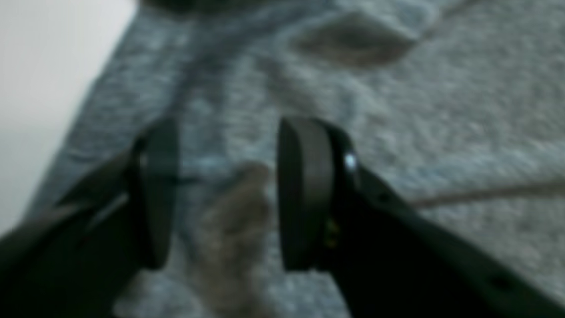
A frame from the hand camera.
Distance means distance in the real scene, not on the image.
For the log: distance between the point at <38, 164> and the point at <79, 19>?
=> roughly 6.1 centimetres
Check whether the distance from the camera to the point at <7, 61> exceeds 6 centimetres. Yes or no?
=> yes
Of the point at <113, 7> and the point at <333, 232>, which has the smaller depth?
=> The point at <333, 232> is the nearer one.
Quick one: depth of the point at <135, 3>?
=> 14.5 centimetres, roughly.
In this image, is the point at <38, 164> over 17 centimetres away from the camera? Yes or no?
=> no
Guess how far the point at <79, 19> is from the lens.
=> Its depth is about 13.8 centimetres.
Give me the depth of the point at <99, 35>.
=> 13.9 centimetres, roughly.
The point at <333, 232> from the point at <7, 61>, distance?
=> It's about 13.6 centimetres.
